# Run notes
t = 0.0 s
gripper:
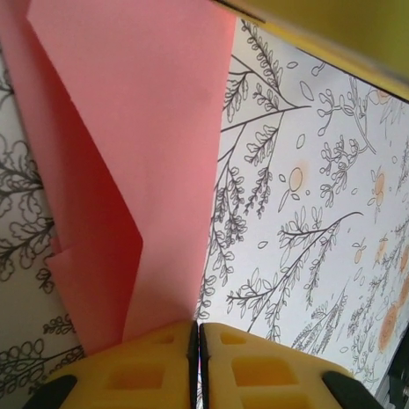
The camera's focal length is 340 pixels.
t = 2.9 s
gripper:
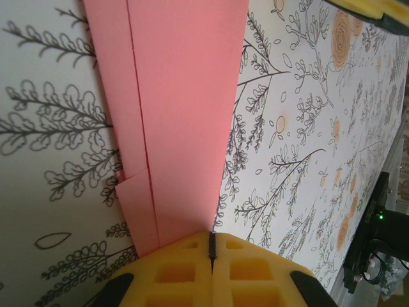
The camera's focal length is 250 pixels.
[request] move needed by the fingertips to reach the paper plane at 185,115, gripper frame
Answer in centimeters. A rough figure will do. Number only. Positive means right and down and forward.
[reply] [-1, -5, 1]
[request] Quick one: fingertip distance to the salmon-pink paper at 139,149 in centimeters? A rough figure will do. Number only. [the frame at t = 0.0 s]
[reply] 5
